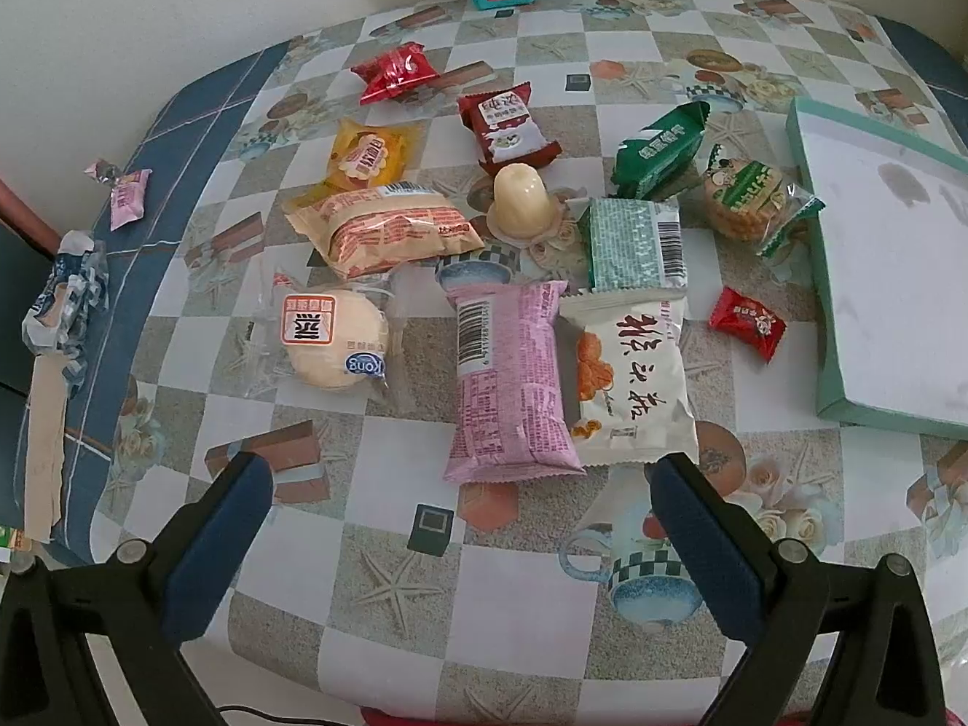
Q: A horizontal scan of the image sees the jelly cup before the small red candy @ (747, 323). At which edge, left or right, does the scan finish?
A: right
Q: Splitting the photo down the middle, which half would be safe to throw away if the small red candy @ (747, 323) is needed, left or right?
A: left
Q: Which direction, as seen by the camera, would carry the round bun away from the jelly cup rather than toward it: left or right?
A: left
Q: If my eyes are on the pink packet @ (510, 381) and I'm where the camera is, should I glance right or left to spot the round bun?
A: left
